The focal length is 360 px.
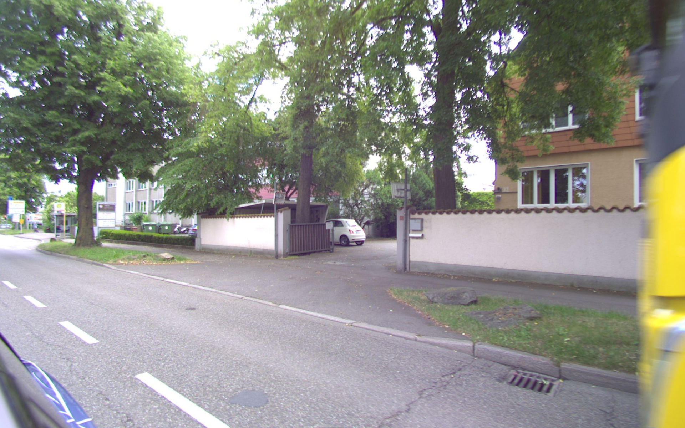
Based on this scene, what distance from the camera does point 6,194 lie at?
5974cm

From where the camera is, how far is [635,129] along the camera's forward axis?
46.9ft

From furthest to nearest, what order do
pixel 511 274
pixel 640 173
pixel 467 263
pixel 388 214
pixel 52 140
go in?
pixel 388 214 → pixel 52 140 → pixel 640 173 → pixel 467 263 → pixel 511 274

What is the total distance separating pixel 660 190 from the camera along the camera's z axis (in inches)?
548

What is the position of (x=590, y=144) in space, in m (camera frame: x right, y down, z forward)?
(10.84, -2.83, 15.23)

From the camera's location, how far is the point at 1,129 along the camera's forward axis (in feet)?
52.2

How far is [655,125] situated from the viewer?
13.9 meters

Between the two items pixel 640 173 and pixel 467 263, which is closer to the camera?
pixel 467 263

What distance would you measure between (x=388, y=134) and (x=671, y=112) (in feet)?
42.1

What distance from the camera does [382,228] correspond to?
29949 mm

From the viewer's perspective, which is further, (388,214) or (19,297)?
(388,214)

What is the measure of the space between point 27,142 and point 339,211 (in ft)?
56.9

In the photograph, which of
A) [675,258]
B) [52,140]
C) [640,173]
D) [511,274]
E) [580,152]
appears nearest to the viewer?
[675,258]

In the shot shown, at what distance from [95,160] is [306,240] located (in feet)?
36.8

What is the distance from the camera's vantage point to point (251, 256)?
15261 millimetres

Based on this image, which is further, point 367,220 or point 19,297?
point 367,220

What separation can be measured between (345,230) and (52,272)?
12.7 meters

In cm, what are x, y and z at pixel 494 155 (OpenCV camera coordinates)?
(636, -225, 1441)

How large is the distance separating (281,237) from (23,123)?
41.2 ft

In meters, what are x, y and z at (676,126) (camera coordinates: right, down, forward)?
(12.88, -3.21, 13.52)

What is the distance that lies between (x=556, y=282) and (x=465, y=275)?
2.06m

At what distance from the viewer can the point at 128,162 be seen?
18.2m

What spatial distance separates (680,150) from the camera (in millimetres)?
13501
